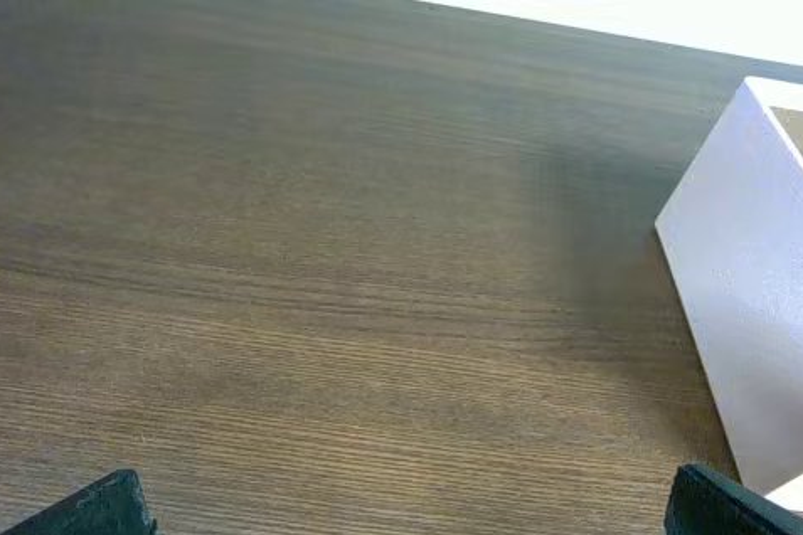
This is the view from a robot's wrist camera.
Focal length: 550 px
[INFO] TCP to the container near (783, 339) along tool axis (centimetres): 13
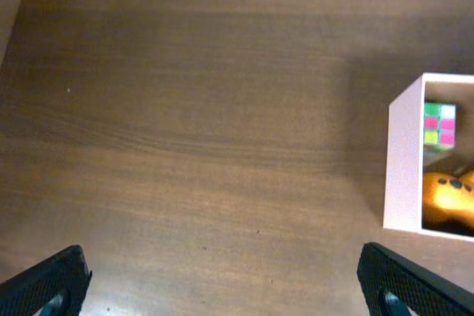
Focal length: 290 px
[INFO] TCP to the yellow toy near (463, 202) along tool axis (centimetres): 21
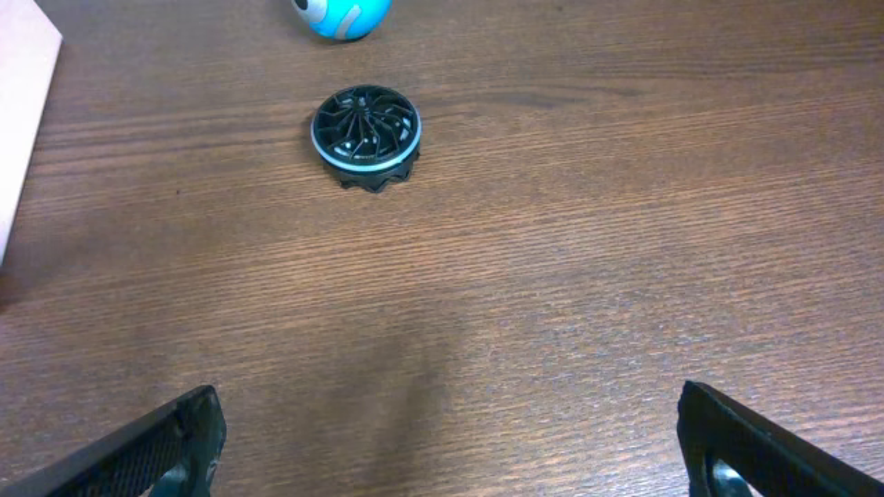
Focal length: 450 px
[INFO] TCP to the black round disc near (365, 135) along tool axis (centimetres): 14
